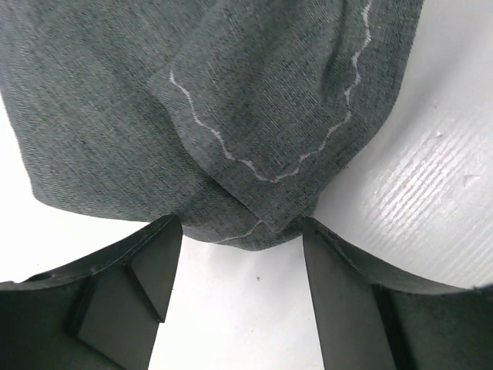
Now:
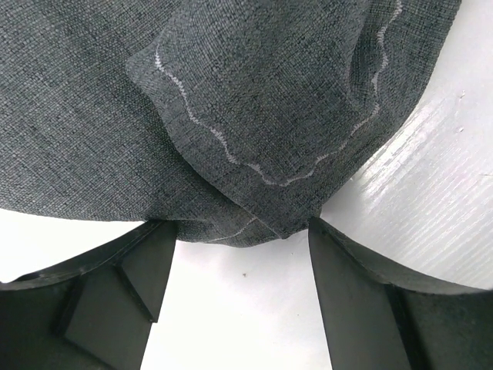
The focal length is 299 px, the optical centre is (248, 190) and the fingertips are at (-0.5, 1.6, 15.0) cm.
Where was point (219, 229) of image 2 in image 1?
[229, 227]
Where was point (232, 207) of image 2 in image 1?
[239, 208]
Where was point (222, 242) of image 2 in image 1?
[234, 243]
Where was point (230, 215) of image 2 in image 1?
[238, 215]
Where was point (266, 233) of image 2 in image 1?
[273, 237]
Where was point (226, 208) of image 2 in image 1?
[234, 208]
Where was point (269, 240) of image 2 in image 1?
[277, 243]
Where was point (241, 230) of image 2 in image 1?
[250, 231]
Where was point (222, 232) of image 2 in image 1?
[232, 230]
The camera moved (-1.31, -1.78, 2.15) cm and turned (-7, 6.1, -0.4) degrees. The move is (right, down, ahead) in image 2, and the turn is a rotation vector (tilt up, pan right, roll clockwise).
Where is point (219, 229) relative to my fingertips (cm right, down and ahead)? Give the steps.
Same point in image 1: (229, 227)
Lens distortion: small
Without the rotation = (229, 227) rotated by (7, -6.1, 0.4) degrees = (197, 190)
Parallax in y = 190 - 229 = -39 px
Pixels from centre = 190 - 190 = 0 px
Depth = (focal length * move down - pixels from centre * move ahead) / parallax = (299 * (-1.78) - 0 * 2.15) / (-39) = (-532.22 - 0) / (-39) = -532.22 / (-39) = 13.6 cm
Right of the camera = (x - centre x) * depth / focal length = (219 - 248) * 13.6 / 299 = -1.3 cm
Down from the camera = (y - centre y) * depth / focal length = (229 - 190) * 13.6 / 299 = 1.8 cm
From the fingertips = (right, down, depth) - fingertips = (-1.3, 1.8, 13.6) - (-0.5, 1.6, 15.0) = (-0.8, 0.2, -1.4) cm
Would the fingertips close on that exact spot? yes
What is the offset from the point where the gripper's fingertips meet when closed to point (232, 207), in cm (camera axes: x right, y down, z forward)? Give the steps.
Same point in image 1: (239, 208)
Lens distortion: small
Without the rotation = (239, 208) rotated by (7, -6.1, 0.4) degrees = (207, 171)
Parallax in y = 171 - 207 = -36 px
Pixels from centre = 171 - 190 = -19 px
Depth = (focal length * move down - pixels from centre * move ahead) / parallax = (299 * (-1.78) - (-19) * 2.15) / (-36) = (-532.22 - (-40.85)) / (-36) = -491.37 / (-36) = 13.6 cm
Right of the camera = (x - centre x) * depth / focal length = (232 - 248) * 13.6 / 299 = -0.7 cm
Down from the camera = (y - centre y) * depth / focal length = (207 - 190) * 13.6 / 299 = 0.8 cm
From the fingertips = (right, down, depth) - fingertips = (-0.7, 0.8, 13.6) - (-0.5, 1.6, 15.0) = (-0.2, -0.8, -1.4) cm
Would the fingertips close on that exact spot? maybe
